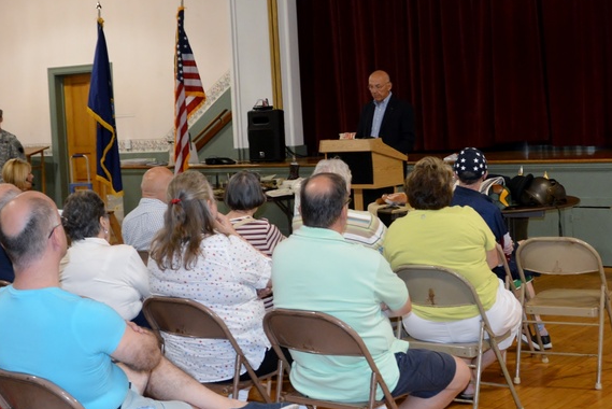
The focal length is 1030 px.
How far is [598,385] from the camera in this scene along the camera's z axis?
503cm

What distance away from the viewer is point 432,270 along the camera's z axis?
427 cm

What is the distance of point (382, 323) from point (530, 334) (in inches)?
88.3

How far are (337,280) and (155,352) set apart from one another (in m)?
0.89

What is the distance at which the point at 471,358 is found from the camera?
4518mm

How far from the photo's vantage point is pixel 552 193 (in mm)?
6492

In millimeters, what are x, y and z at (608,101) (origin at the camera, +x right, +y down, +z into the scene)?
(2670, -912, 9392)

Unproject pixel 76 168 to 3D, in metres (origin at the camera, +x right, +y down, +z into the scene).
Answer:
(-2.75, -0.43, 12.24)

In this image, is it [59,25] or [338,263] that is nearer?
[338,263]

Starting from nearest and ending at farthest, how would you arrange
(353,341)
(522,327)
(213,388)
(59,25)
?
(353,341), (213,388), (522,327), (59,25)

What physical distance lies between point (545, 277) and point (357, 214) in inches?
146

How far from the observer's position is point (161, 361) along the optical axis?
313 cm

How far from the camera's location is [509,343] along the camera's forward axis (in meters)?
4.82

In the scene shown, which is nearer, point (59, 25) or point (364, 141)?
point (364, 141)

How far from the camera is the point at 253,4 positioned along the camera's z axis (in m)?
10.3

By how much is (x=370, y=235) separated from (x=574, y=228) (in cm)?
397

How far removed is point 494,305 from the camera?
4.56 meters

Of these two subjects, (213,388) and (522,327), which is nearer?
(213,388)

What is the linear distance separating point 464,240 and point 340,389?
1043mm

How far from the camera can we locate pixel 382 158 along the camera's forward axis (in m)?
7.57

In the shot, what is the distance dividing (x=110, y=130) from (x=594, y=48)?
4322 mm

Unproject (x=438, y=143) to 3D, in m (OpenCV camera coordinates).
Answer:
(1.29, -0.59, 10.22)

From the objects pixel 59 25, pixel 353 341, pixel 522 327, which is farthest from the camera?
pixel 59 25
